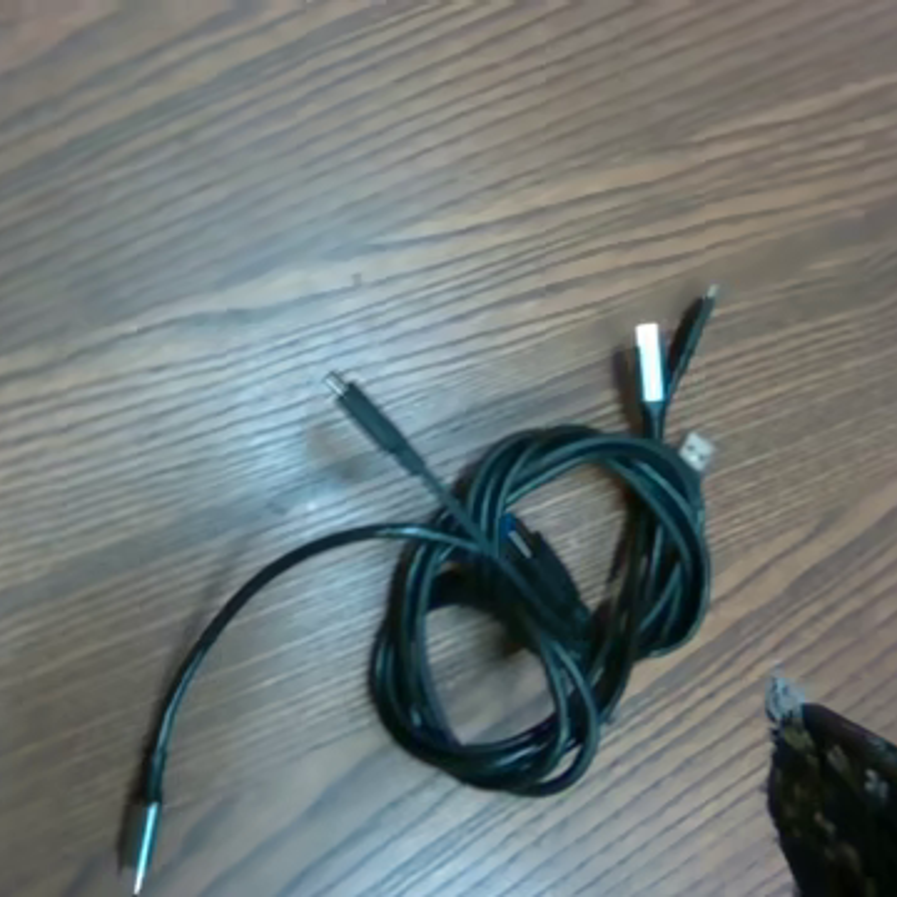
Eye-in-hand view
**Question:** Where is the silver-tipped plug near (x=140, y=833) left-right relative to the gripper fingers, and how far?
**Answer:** Approximately 7.9 centimeters left.

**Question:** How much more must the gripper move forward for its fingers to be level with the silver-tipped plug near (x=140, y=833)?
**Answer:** The silver-tipped plug near (x=140, y=833): 10.6 centimeters.

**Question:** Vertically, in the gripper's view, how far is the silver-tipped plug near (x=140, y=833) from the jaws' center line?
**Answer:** Around 15.2 centimeters down, I think.

